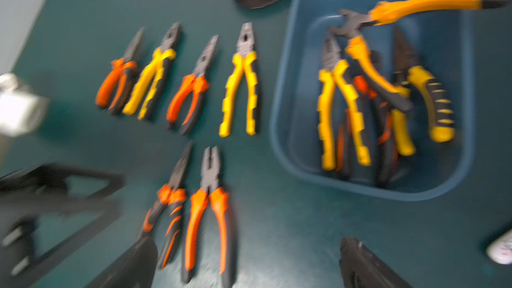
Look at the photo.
> If the end effector should aim straight at the blue storage box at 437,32, what in-plane move is needed? Give it in inches. Roughly is fine.
8 inches to the right, then 4 inches up.
> How much more must the gripper move forward for its fingers to be level with the long-nosed yellow-and-black pliers at 245,56? Give it in inches. Roughly is fine.
10 inches.
> How far is it, along the gripper's heading, from the fingertips to the blue storage box? Give it in inches. Roughly is fine.
7 inches.
